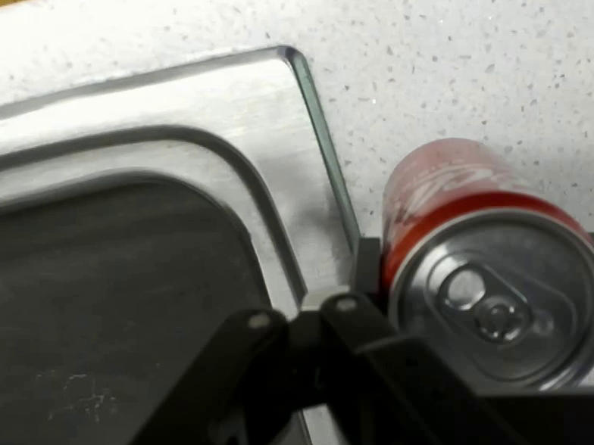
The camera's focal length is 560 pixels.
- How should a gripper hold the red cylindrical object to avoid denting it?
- Gently, around its sides
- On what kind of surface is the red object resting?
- A pale, speckled countertop
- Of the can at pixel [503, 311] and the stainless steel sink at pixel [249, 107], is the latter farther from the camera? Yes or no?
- yes
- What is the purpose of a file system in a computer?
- A file system organises how data is stored on and retrieved from a storage device.
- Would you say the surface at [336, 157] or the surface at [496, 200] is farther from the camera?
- the surface at [336, 157]
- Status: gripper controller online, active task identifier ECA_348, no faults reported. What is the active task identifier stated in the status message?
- ECA_348
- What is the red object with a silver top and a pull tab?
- A drink can
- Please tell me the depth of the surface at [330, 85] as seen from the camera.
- 24.0 centimeters
